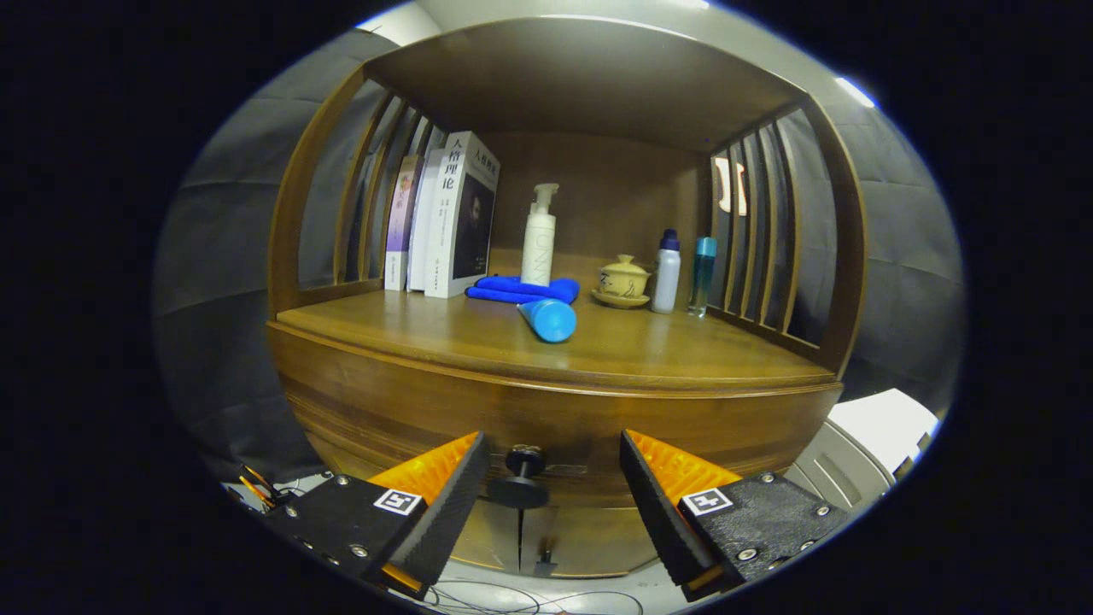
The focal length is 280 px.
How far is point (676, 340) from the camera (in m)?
0.24
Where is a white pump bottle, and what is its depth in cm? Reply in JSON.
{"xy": [540, 239], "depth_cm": 37.8}
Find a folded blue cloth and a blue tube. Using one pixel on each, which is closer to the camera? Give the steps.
Folded blue cloth: pixel (523, 289), depth ~ 35.4 cm
Blue tube: pixel (549, 319), depth ~ 20.3 cm
Comparison: 20.3 < 35.4
Closer: blue tube
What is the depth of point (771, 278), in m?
0.26
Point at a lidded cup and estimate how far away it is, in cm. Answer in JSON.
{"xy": [624, 280], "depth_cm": 36.7}
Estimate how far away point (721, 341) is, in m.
0.24
